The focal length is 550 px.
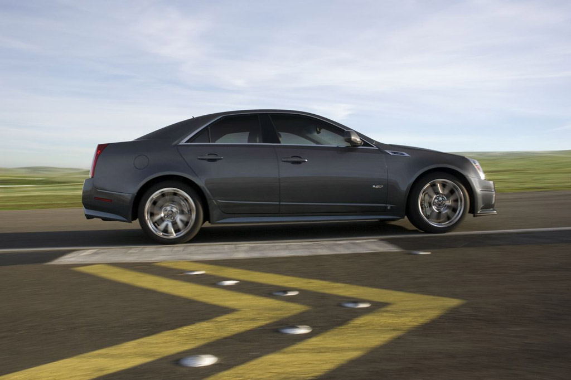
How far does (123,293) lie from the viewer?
3.95m

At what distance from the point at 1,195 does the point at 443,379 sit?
24658mm

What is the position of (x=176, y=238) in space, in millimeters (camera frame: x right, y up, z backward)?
(-1254, -561, -6359)

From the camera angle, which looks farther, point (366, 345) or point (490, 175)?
point (490, 175)

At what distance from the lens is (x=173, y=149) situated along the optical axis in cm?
646

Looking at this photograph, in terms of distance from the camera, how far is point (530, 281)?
4027 millimetres

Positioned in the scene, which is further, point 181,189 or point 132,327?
point 181,189

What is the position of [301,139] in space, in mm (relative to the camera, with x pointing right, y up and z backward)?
(194, 617, -6758)

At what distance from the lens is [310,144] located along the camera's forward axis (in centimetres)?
674

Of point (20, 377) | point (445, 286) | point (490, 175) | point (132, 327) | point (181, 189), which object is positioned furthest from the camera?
point (490, 175)

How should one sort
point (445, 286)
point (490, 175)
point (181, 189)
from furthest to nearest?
point (490, 175) → point (181, 189) → point (445, 286)

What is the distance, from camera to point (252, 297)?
3750mm

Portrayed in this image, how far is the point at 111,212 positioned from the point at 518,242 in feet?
14.8

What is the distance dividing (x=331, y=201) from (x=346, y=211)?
0.22 meters

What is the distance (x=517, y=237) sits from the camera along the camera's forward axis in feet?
20.2

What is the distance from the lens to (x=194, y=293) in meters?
3.93

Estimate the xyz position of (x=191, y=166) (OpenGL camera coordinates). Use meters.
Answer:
(-1.09, 0.28, -6.41)

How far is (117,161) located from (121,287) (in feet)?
8.51

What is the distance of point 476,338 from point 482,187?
4494 mm

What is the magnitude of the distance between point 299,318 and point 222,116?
13.0 feet

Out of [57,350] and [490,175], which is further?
[490,175]

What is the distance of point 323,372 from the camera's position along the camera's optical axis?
94.3 inches

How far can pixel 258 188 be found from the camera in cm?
652
